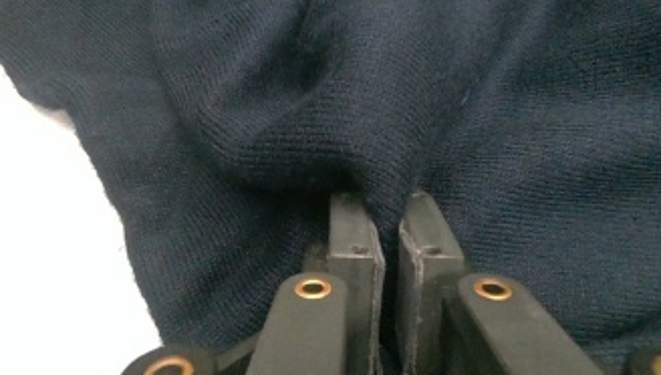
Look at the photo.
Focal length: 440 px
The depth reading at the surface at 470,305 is 6.7cm.
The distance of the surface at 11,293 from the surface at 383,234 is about 9.1cm.
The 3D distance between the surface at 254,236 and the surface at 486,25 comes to 8.8cm.
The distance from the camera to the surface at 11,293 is 10.5cm.
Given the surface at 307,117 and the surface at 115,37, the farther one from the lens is the surface at 115,37.
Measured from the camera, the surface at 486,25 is 12.5cm away.
